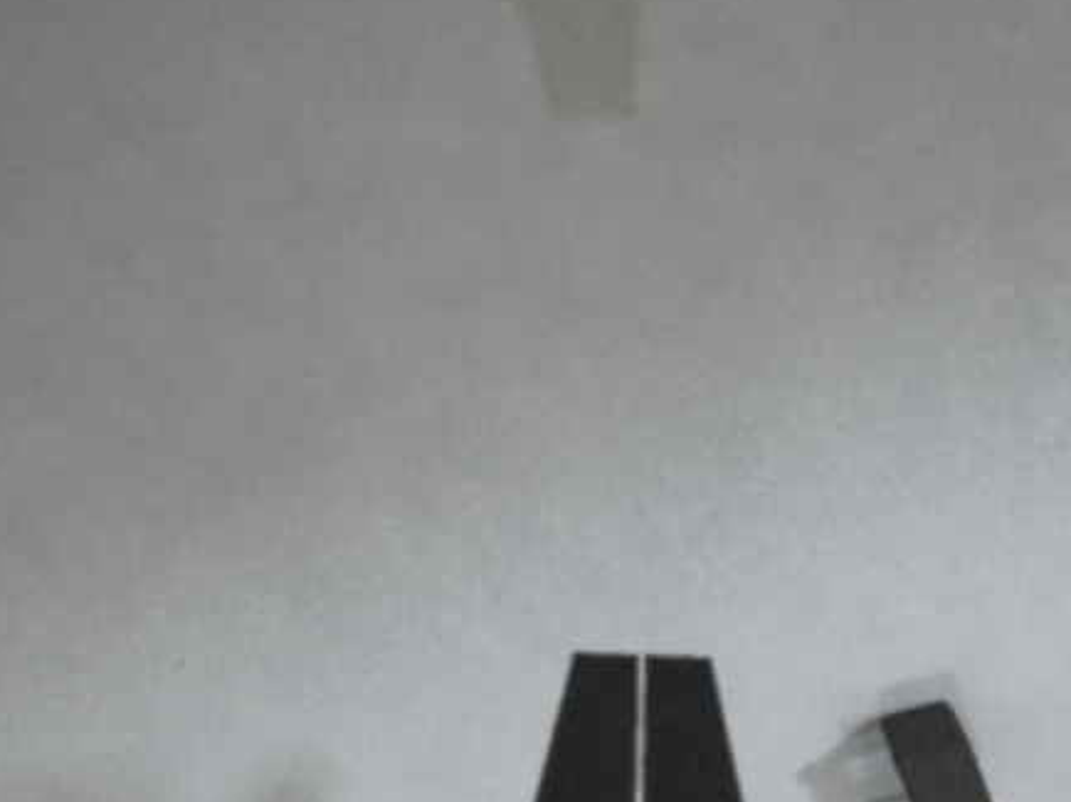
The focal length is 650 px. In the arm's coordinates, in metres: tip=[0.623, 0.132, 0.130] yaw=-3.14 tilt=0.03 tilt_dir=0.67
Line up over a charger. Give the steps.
Charger: at (929, 776)
Where the gripper would land: (654, 403)
Offset right in the image ≈ 0.097 m
Offset up in the image ≈ -0.123 m
Image right, in the arm's axes = (cos(yaw), sin(yaw)) = (cos(-3.14), sin(-3.14)) = (-1.000, -0.002)
Image up, in the arm's axes = (-sin(yaw), cos(yaw)) = (0.002, -1.000)
Move = offset right × image right + offset up × image up = 0.097 × (-1.000, -0.002) + (-0.123) × (0.002, -1.000) = (-0.097, 0.123) m
Goal = tip + move = (0.623, 0.132) + (-0.097, 0.123) = (0.526, 0.255) m
Length of the move = √((-0.097)² + 0.123²) = 0.157 m
Lined up before the move (within 0.02 m)? 0.157 ≥ 0.02, so no
